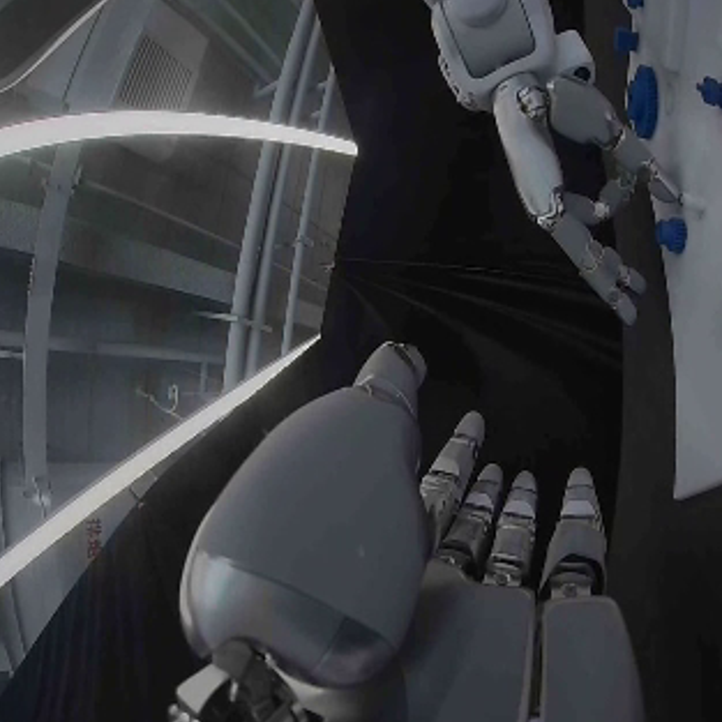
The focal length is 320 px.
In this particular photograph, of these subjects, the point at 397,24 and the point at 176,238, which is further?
the point at 176,238

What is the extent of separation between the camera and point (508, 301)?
1.090 m

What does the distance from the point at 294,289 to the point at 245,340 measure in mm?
714

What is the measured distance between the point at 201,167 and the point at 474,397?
2.380 meters

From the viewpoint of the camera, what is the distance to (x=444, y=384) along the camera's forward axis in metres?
1.002

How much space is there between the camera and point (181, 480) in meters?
0.944

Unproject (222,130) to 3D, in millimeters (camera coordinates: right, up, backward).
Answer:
(-776, 1034, -1492)

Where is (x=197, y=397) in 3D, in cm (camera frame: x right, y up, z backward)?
(-127.9, -22.6, -226.1)

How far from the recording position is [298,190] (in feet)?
9.243

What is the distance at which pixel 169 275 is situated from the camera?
2012 millimetres

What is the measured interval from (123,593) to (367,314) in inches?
46.33

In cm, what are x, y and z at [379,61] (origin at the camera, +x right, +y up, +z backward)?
(8.0, 113.6, -123.6)

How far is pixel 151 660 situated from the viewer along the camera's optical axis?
0.503 m

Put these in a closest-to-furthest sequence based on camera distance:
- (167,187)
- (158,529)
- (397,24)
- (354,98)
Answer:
(158,529)
(397,24)
(354,98)
(167,187)

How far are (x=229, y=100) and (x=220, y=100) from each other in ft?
0.294

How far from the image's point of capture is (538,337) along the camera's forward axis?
3.128 ft

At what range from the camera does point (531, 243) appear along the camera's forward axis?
112.2 centimetres

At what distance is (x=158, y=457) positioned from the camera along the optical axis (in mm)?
1360

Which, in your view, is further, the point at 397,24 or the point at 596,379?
the point at 397,24

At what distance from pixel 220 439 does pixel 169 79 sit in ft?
7.277

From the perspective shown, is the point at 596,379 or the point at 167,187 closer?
the point at 596,379

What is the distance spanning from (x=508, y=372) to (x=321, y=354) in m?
0.865

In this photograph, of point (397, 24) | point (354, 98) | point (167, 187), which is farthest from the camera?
point (167, 187)
